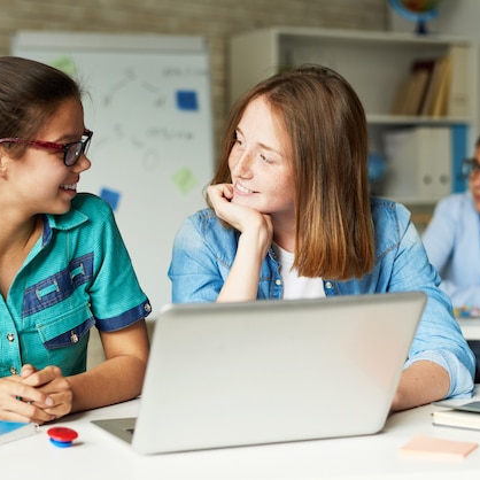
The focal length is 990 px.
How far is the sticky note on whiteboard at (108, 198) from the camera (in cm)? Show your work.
Endpoints: (100, 189), (118, 207)
Actual size ≈ 11.1 cm
Size in pixels = √((118 - 100)² + (207 - 189)²) = 25 px
Distance from the camera = focal length · actual size / size in pixels = 990 · 11.1 / 25 = 439.6 cm
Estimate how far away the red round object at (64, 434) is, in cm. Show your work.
Endpoints: (46, 431), (78, 436)
Actual size ≈ 4.4 cm
Size in pixels = √((78 - 46)² + (436 - 431)²) = 32 px
Distance from the camera = focal length · actual size / size in pixels = 990 · 4.4 / 32 = 136.1 cm
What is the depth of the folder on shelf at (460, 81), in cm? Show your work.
Endpoints: (460, 45), (458, 118)
Actual size ≈ 39.5 cm
Size in pixels = √((460 - 458)² + (118 - 45)²) = 73 px
Distance from the camera = focal length · actual size / size in pixels = 990 · 39.5 / 73 = 535.7 cm
